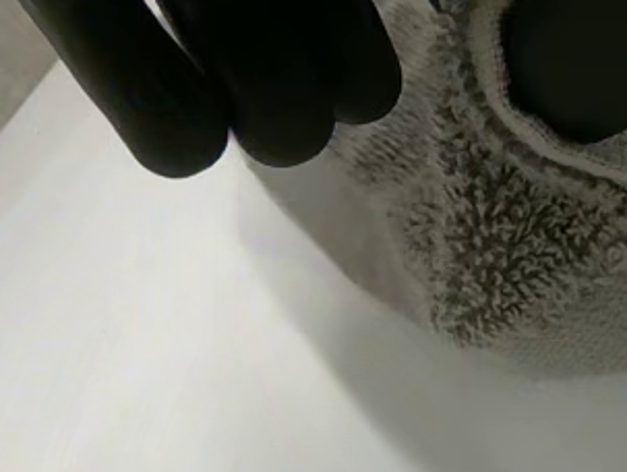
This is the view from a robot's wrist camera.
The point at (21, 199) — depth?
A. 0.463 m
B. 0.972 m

A

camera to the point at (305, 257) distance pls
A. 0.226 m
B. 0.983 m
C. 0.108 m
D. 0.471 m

A

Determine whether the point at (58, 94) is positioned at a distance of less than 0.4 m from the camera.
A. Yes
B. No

B

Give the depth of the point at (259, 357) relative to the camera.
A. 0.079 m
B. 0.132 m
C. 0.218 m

C

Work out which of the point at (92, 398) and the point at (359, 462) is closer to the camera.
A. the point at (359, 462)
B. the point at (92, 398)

A

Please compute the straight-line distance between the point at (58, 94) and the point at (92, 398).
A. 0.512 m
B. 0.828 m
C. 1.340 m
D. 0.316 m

D

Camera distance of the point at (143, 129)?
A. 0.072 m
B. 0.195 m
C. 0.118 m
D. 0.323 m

C

